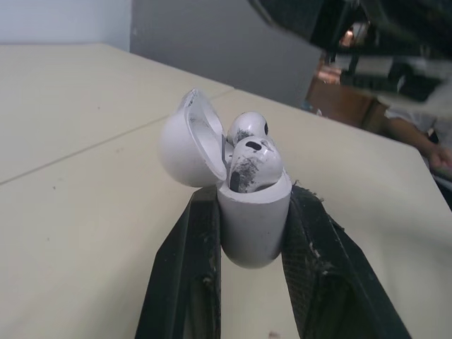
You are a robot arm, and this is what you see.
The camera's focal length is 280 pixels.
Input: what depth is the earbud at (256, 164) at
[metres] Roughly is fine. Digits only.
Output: 0.07
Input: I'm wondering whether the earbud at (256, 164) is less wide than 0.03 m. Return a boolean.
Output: true
